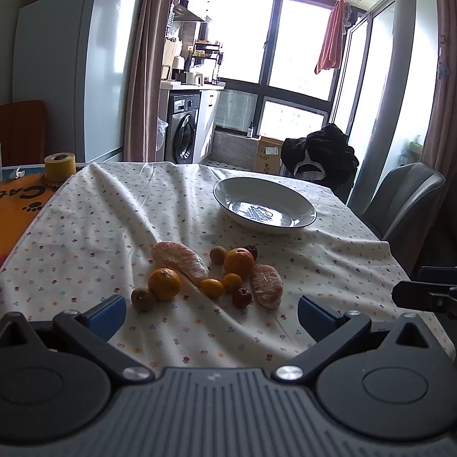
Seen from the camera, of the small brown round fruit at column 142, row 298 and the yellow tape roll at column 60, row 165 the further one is the yellow tape roll.
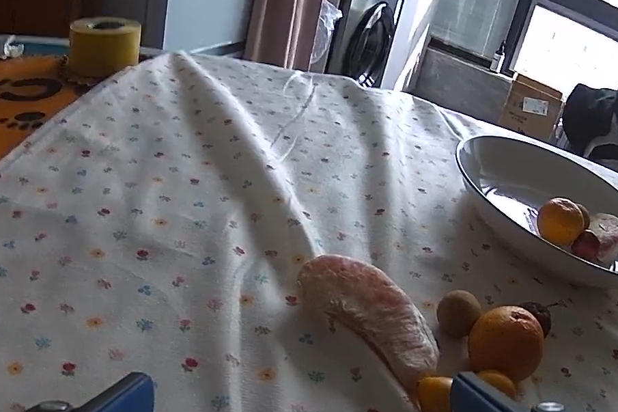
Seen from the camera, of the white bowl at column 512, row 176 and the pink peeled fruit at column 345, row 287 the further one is the white bowl.
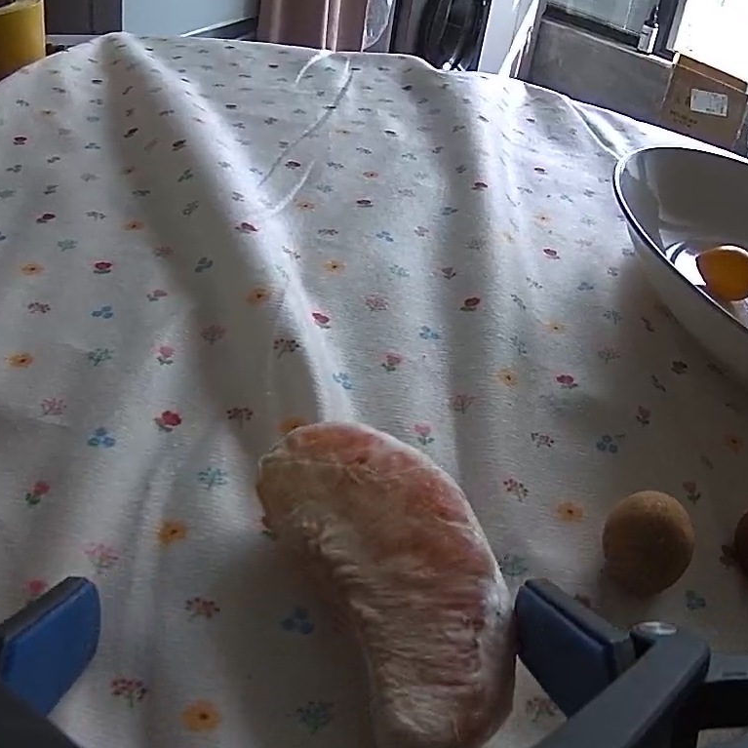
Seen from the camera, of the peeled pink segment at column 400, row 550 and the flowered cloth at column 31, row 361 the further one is the flowered cloth.
